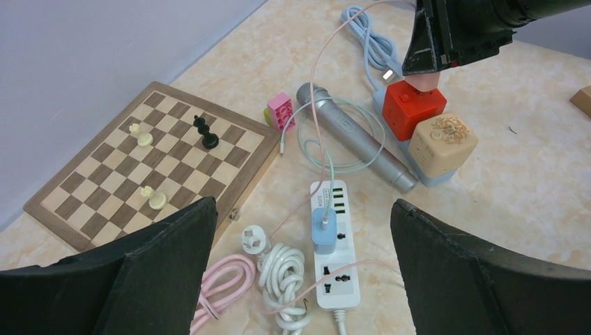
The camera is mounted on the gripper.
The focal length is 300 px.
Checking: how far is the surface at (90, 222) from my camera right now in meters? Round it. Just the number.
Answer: 0.42
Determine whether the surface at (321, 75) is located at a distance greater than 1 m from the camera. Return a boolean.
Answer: False
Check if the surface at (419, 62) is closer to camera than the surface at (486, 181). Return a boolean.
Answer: True
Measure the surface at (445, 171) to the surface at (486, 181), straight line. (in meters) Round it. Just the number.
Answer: 0.08
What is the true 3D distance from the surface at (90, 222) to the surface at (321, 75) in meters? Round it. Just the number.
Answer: 0.44
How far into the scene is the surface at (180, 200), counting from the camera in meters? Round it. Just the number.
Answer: 0.42
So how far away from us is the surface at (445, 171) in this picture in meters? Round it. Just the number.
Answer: 0.38
